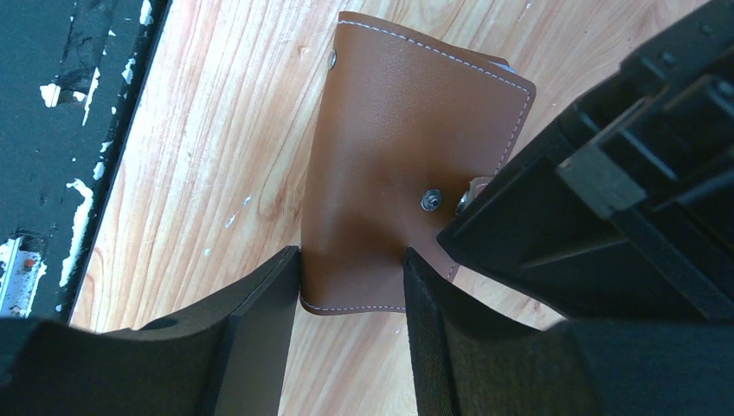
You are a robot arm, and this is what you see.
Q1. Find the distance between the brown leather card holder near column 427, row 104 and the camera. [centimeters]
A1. ~12.9 cm

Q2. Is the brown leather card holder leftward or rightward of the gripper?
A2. right

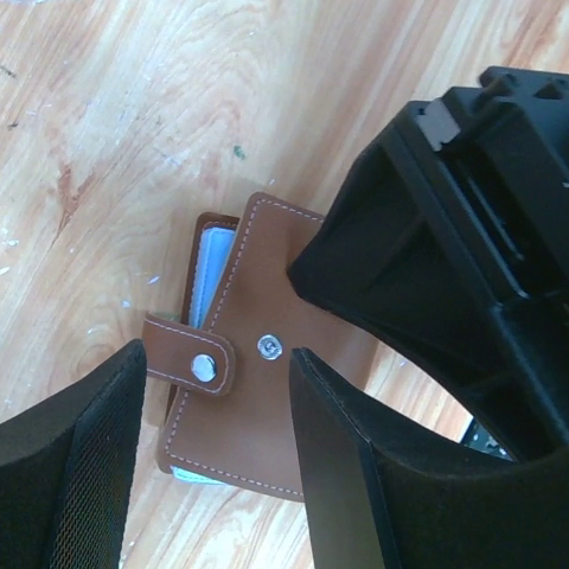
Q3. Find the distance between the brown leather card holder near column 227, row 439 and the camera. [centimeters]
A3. ~18.5 cm

